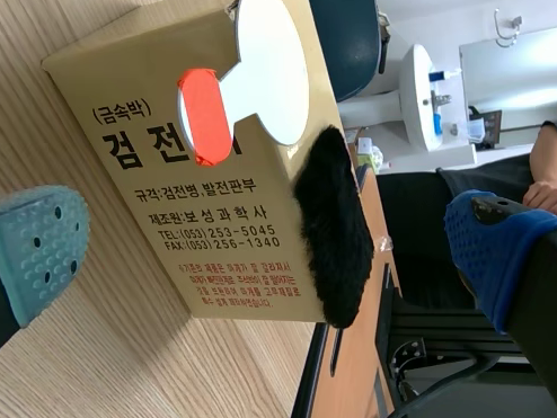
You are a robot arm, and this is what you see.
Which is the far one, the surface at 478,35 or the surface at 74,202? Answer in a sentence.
That would be the surface at 478,35.
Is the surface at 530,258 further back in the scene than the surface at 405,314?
No
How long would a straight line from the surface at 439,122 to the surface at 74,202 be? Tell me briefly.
Straight line: 2.526 m.
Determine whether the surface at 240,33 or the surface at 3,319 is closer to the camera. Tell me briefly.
the surface at 3,319
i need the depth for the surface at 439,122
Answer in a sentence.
The surface at 439,122 sits about 2.400 m away.
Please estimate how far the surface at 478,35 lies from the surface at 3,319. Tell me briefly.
Close to 2.714 m.
